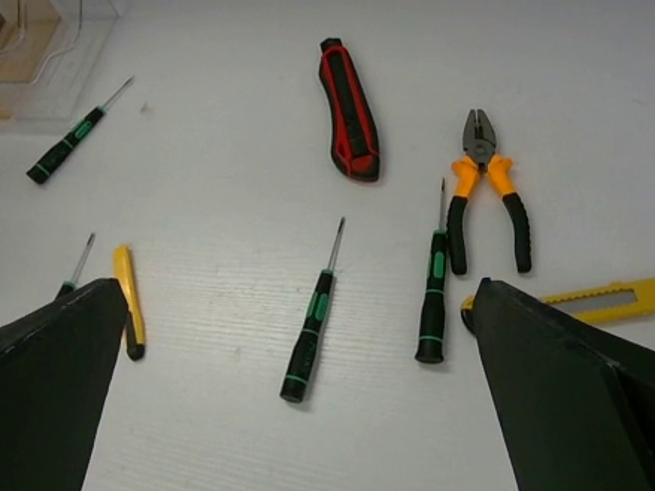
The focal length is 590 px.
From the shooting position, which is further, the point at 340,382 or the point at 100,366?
the point at 340,382

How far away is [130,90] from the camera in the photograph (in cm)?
58.1

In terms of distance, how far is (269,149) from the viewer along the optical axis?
51.0cm

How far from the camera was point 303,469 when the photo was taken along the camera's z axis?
389 millimetres

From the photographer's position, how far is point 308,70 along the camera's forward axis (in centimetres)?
54.2

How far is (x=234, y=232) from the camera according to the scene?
0.480 metres

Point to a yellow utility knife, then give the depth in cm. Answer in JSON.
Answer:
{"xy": [584, 299], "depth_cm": 39.5}

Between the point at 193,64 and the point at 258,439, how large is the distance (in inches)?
14.58

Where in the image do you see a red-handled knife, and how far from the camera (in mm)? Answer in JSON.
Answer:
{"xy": [348, 108], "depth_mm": 489}

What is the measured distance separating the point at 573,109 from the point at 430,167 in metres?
0.121

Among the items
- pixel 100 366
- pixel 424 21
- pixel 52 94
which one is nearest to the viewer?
pixel 100 366

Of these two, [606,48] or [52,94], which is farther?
[52,94]

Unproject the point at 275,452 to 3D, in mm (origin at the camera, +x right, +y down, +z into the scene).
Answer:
(-35, 137, 397)

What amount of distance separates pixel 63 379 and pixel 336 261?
0.343 m

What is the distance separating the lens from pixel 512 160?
0.456 metres

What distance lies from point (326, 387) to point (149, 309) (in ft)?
0.515

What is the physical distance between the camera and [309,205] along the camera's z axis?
476 mm

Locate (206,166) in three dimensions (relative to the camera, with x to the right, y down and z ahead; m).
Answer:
(-0.108, -0.070, 0.516)

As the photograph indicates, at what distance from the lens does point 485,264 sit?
424 mm
